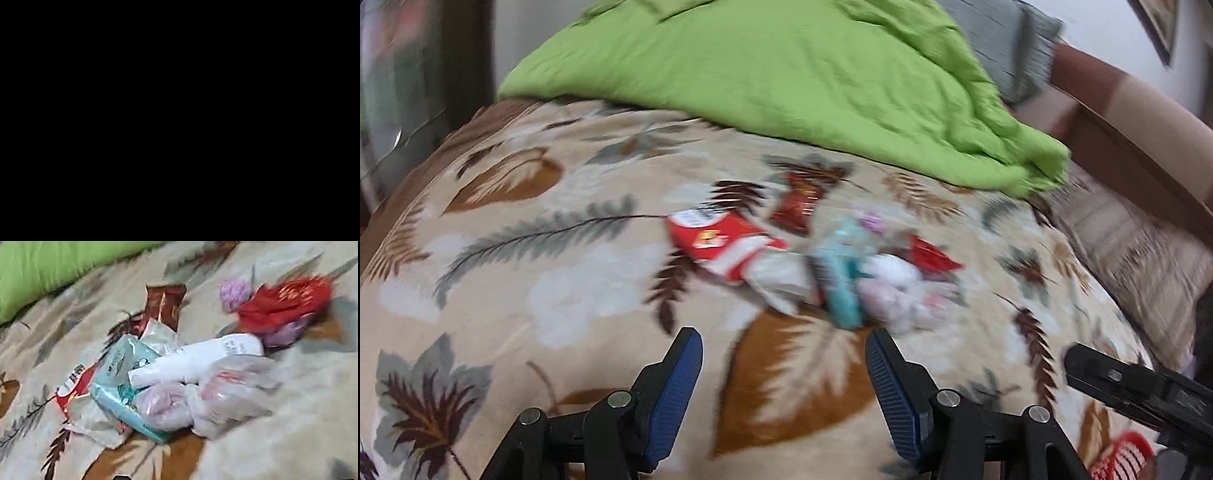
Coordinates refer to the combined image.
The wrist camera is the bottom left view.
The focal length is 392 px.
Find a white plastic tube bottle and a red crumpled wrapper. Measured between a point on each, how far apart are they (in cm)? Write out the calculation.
White plastic tube bottle: pixel (199, 357), depth ≈ 26.6 cm
Red crumpled wrapper: pixel (291, 306), depth ≈ 27.0 cm
Offset in the image plane ≈ 7.4 cm
Depth offset = 27.0 − 26.6 = 0.4 cm
Distance = √(offset in the image plane² + depth offset²) = √(7.4² + 0.4²) = 7.4 cm
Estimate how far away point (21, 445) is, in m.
0.397
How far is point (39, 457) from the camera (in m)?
0.359
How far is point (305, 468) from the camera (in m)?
0.210
